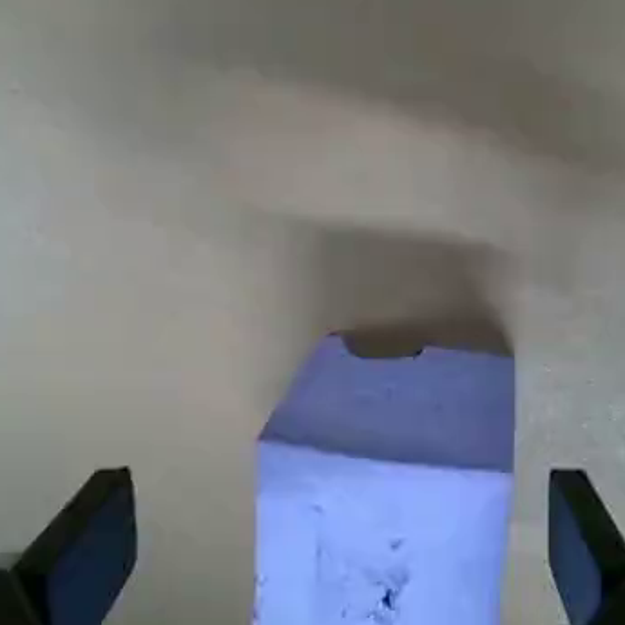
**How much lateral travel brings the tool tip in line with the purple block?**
right by 0.9cm

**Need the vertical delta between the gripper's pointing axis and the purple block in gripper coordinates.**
down by 0.7cm

